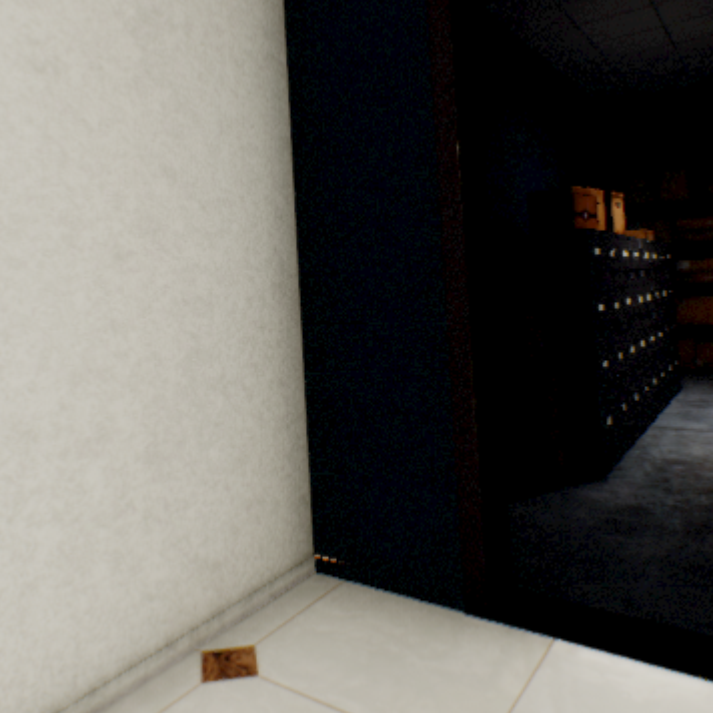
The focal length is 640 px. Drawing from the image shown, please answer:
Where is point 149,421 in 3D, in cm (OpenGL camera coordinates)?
(-62, -18, -189)

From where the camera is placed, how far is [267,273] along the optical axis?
2.33m

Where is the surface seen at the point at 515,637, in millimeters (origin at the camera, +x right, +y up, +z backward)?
(460, -826, -2145)

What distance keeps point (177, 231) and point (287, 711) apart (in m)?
1.37

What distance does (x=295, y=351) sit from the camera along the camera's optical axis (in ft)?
8.17

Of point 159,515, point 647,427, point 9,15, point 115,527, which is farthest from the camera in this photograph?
point 647,427

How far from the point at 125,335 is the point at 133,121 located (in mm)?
641

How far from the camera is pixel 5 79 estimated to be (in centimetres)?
144

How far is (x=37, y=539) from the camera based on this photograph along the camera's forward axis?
160cm

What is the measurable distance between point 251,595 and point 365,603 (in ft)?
1.29

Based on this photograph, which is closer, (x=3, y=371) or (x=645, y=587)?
(x=3, y=371)

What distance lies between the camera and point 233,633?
2160 mm

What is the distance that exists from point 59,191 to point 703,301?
21.6ft

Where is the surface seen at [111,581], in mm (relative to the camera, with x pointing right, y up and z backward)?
(-687, -606, -1800)

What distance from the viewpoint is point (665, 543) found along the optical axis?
2.84 meters

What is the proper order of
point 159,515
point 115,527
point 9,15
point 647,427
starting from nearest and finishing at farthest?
1. point 9,15
2. point 115,527
3. point 159,515
4. point 647,427

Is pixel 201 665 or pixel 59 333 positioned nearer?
pixel 59 333

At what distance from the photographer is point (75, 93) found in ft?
5.28

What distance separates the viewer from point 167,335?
6.34ft

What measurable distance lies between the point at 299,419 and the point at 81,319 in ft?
3.45

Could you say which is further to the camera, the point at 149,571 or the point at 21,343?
the point at 149,571

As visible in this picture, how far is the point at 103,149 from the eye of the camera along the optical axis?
170 cm

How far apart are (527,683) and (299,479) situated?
1.00m
